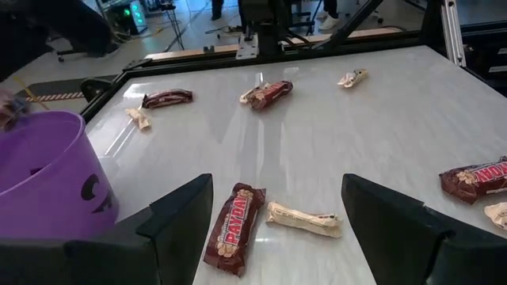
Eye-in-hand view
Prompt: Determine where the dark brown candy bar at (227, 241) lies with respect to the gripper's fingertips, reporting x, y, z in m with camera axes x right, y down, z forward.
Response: (-0.036, 0.070, 0.126)

